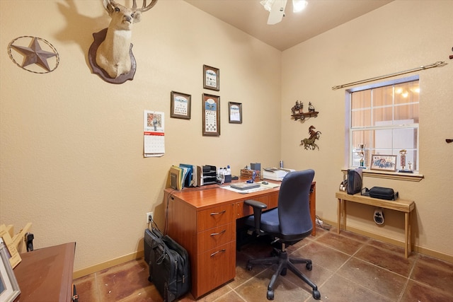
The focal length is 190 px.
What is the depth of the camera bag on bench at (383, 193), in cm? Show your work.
Opposite edges: (368, 191), (398, 195)
Physical span ≈ 36.0 cm
Span in the image = √((398 - 368)² + (195 - 191)²) = 30 px
Depth = focal length × physical span / span in the image = 190 × 36.0 / 30 = 228.0 cm
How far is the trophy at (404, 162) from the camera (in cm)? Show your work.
Opposite edges: (405, 149), (405, 172)
Physical span ≈ 28.7 cm
Span in the image = 172 - 149 = 23 px
Depth = focal length × physical span / span in the image = 190 × 28.7 / 23 = 237.1 cm
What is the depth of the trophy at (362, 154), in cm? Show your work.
Opposite edges: (362, 143), (362, 167)
Physical span ≈ 34.1 cm
Span in the image = 167 - 143 = 24 px
Depth = focal length × physical span / span in the image = 190 × 34.1 / 24 = 270.0 cm
